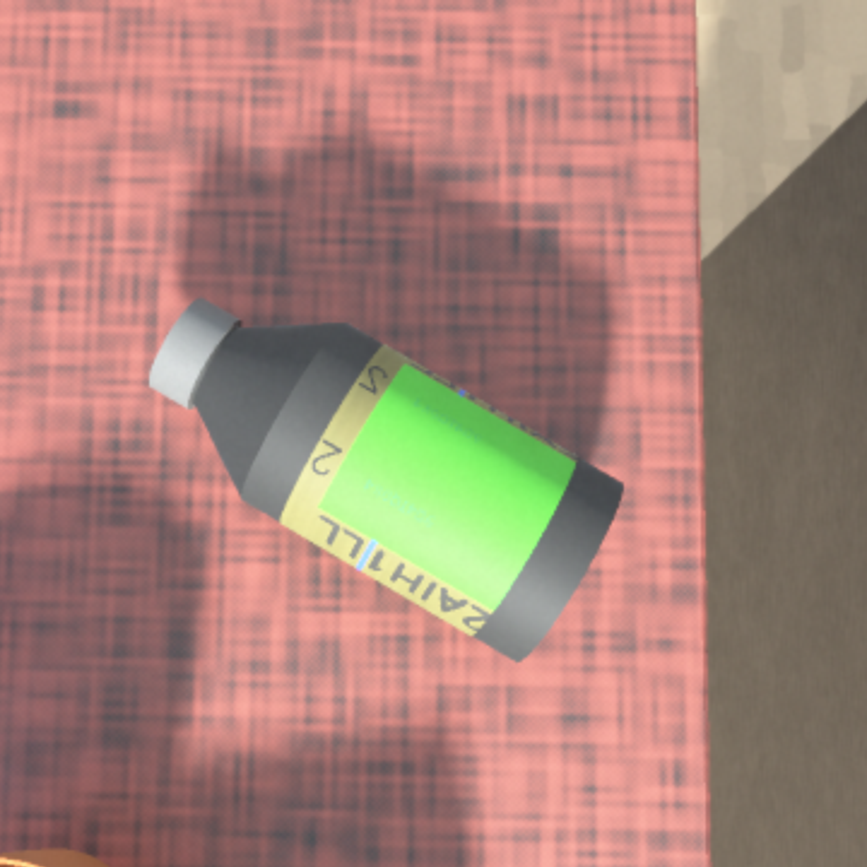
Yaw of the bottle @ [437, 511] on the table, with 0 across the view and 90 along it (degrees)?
~30°.
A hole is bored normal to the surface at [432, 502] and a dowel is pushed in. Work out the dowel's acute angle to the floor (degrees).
~79°.
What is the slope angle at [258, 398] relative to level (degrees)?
~34°.
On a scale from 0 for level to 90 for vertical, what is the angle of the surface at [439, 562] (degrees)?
~38°.
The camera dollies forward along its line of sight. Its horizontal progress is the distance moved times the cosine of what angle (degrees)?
~81°.
